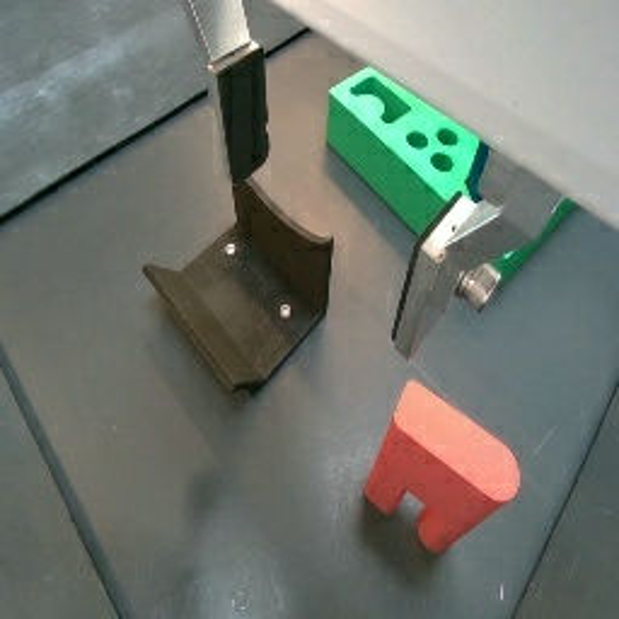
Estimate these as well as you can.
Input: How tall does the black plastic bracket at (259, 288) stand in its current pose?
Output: It stands 6.1 cm high.
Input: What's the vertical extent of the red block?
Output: It's 10.1 cm tall.
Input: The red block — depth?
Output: Its depth is about 18.3 cm.
